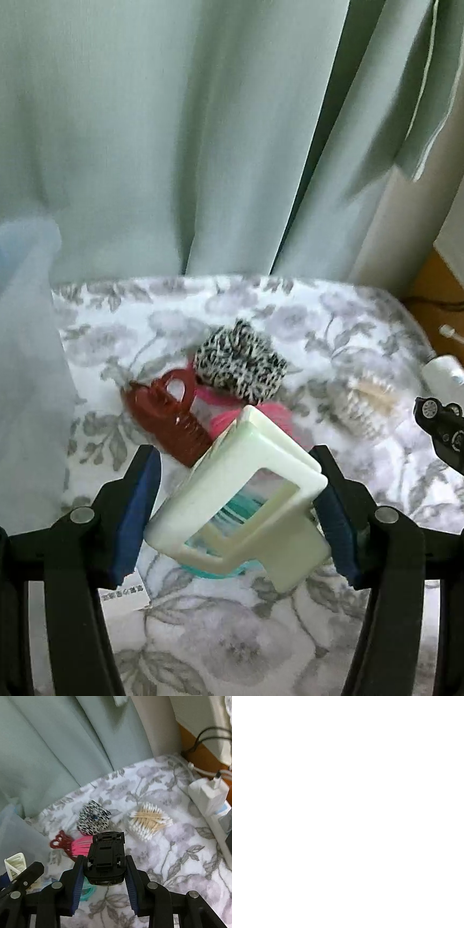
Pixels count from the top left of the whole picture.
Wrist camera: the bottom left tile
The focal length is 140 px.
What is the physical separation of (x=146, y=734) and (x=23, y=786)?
41.0 cm

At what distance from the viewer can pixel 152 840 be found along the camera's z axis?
25.1cm

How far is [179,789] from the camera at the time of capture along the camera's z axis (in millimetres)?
289

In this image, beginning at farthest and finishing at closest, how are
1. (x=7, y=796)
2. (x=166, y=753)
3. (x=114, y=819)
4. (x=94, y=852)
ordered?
(x=7, y=796), (x=166, y=753), (x=114, y=819), (x=94, y=852)

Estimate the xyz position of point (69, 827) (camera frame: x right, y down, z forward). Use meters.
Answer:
(-0.130, 0.044, 0.374)

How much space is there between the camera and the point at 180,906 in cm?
6.3

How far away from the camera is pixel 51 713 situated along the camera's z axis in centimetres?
22.1

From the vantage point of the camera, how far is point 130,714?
0.284 metres

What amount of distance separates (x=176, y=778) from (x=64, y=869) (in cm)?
34.5

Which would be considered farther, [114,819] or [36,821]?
[36,821]

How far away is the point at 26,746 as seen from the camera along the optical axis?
298mm

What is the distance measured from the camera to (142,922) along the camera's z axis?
168mm

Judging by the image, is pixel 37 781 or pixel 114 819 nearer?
pixel 114 819

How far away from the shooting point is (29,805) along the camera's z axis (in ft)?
1.526

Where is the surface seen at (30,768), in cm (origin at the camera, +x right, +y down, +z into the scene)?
(-24.2, -13.0, 34.0)

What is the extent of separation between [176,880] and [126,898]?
3.49 inches

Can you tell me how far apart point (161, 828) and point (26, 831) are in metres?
0.307

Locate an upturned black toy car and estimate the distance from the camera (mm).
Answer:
[106,857], 116 mm
